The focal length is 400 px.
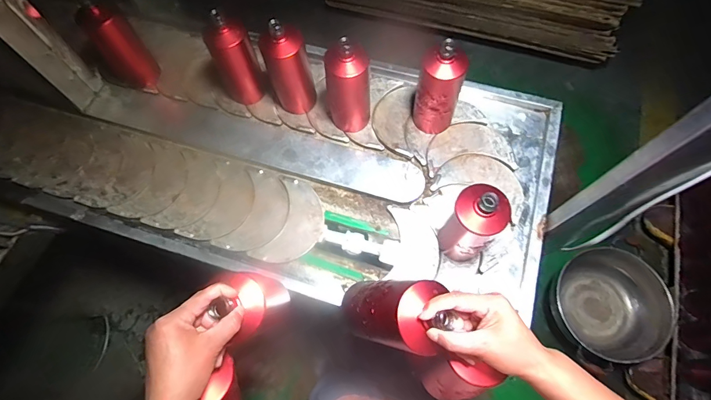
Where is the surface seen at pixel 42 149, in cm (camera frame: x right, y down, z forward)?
(-67.2, -10.9, 85.5)

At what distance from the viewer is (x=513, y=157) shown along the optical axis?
81.3cm

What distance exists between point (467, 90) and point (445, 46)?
0.209 metres

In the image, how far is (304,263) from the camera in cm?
75.9

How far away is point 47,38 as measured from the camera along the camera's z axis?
2.479 feet

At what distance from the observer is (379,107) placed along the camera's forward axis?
0.866 metres

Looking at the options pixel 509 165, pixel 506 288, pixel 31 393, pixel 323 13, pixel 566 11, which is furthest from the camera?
pixel 323 13

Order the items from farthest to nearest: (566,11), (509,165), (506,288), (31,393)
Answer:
(566,11) > (31,393) > (509,165) > (506,288)

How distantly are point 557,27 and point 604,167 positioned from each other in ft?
1.949

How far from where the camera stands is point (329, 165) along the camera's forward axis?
807 millimetres

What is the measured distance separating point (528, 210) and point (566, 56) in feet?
3.767

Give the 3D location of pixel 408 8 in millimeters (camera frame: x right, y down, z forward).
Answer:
(223, -812, 1690)

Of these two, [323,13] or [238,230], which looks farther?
[323,13]

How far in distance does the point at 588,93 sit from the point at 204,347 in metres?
1.774

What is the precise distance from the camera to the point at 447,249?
0.745 metres

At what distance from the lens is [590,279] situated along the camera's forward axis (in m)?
1.308

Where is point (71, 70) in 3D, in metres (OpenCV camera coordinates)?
(-0.585, -0.267, 0.822)

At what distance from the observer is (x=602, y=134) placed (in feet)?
5.296

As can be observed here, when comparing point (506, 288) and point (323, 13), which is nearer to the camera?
point (506, 288)

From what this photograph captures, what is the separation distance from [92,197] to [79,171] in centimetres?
7.5

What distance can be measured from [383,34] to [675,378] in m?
1.644

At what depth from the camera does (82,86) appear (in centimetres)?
85.8

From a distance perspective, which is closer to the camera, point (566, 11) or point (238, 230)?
point (238, 230)
